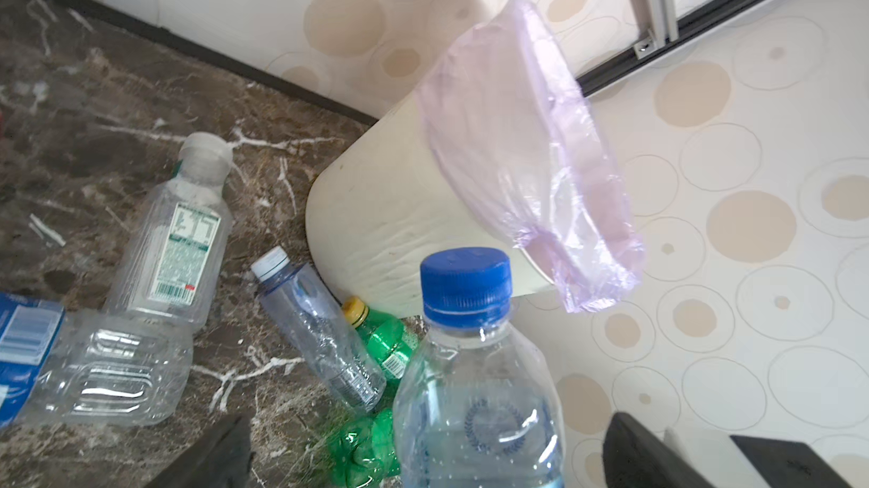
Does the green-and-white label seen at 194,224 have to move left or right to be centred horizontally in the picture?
Right.
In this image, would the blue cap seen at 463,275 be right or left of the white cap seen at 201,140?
Right.
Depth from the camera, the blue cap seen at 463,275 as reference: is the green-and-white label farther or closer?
Farther.
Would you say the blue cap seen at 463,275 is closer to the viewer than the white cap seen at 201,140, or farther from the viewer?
Closer.
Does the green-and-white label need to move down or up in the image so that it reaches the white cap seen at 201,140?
Up.
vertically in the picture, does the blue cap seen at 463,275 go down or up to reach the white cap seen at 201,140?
Up.
